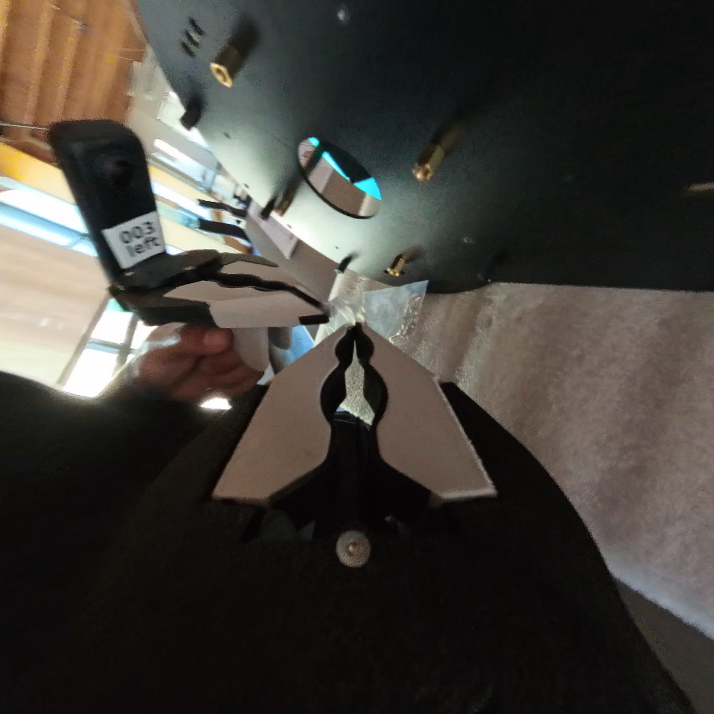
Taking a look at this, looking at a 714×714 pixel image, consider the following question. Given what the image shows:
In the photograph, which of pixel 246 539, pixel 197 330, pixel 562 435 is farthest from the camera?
pixel 197 330

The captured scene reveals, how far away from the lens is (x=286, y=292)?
167 millimetres

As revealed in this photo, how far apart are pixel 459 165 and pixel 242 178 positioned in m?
0.127

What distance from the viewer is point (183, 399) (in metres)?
0.246

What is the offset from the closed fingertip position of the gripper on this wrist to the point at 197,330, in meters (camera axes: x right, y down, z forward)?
(-0.102, -0.002, 0.041)

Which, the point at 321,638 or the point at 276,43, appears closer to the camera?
the point at 321,638

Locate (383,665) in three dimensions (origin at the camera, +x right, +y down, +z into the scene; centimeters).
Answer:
(0.3, 4.1, 4.0)

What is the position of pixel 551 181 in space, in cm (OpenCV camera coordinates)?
(5.2, -4.7, 8.0)

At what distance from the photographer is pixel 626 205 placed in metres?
0.076

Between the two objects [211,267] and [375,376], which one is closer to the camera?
[375,376]

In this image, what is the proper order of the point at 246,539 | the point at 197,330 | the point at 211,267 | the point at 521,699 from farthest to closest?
the point at 211,267 → the point at 197,330 → the point at 246,539 → the point at 521,699

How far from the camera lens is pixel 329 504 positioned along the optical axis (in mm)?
77

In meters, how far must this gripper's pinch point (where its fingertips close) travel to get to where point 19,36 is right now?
7.262

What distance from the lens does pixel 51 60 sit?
450.9cm

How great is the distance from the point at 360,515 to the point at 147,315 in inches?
6.61

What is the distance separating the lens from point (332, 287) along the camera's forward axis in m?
0.277

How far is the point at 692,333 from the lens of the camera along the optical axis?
89 mm

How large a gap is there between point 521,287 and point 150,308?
19.4 cm

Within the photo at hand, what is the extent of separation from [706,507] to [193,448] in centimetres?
13.3

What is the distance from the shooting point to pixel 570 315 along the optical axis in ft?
0.375

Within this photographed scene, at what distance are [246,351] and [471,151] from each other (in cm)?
16.5

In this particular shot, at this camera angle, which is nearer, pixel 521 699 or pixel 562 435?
pixel 521 699

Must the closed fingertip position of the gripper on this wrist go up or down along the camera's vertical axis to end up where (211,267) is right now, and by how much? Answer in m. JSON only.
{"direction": "up", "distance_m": 0.050}

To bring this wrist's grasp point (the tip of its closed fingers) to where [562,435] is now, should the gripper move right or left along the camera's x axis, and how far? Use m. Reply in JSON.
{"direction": "right", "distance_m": 0.074}

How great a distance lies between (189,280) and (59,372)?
215.9cm

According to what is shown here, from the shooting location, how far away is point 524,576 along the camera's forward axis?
4.8cm

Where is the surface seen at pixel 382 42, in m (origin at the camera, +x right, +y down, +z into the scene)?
(0.006, -0.074, 0.071)
